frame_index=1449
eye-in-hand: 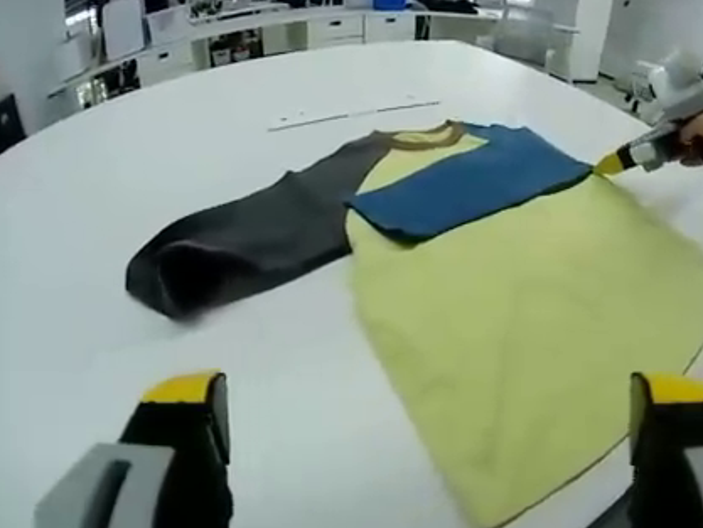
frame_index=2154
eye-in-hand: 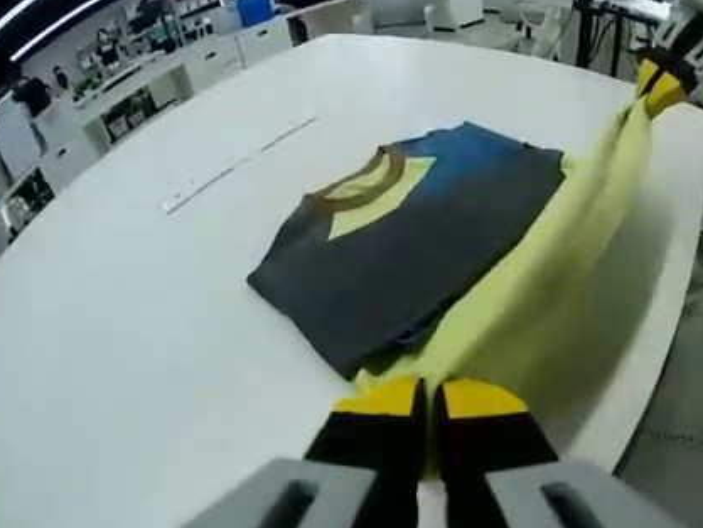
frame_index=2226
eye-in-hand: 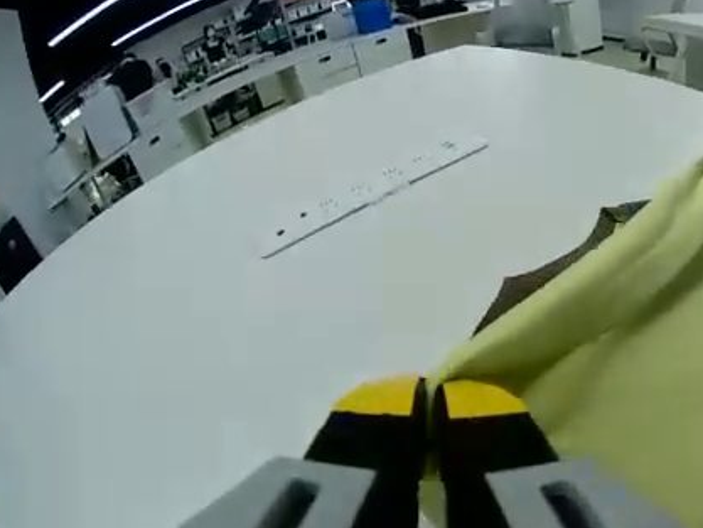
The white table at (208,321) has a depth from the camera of 31.3 centimeters.
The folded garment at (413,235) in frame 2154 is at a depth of 31.7 centimeters.
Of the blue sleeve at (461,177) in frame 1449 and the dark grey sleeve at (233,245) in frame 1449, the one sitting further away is the blue sleeve.
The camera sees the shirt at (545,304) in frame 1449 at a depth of 24.1 centimeters.
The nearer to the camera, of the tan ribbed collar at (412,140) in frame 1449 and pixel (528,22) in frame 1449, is the tan ribbed collar at (412,140) in frame 1449.
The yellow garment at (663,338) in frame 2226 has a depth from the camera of 12.5 centimeters.
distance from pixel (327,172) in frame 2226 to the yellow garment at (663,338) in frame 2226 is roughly 41.4 centimeters
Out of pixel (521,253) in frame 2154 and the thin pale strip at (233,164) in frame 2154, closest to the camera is pixel (521,253) in frame 2154.
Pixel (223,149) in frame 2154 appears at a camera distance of 57.4 centimeters.
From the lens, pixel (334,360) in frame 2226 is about 23.7 centimeters away.
